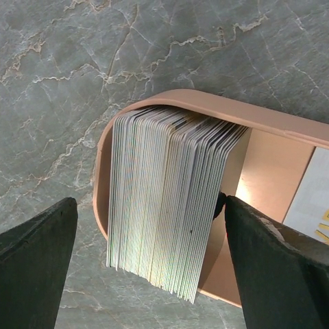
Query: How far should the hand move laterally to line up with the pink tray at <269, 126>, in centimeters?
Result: 5.0 cm right
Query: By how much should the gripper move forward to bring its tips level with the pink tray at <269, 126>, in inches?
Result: 0.3 in
